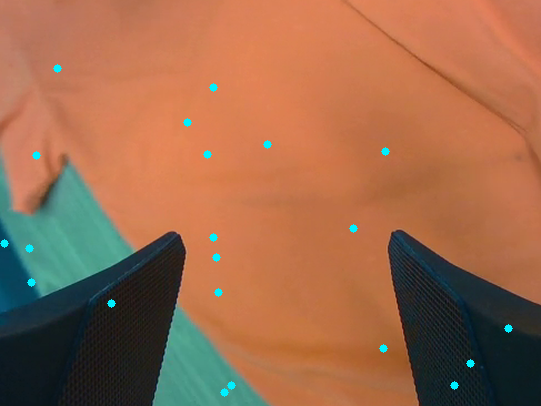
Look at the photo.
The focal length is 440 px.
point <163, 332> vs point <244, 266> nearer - point <163, 332>
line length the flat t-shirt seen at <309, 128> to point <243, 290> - 12.4 centimeters
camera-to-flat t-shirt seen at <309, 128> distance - 29.3 centimeters
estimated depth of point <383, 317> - 27.1 centimeters
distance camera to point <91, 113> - 38.6 centimeters
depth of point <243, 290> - 31.8 centimeters
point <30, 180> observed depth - 42.2 centimeters
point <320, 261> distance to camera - 29.1 centimeters
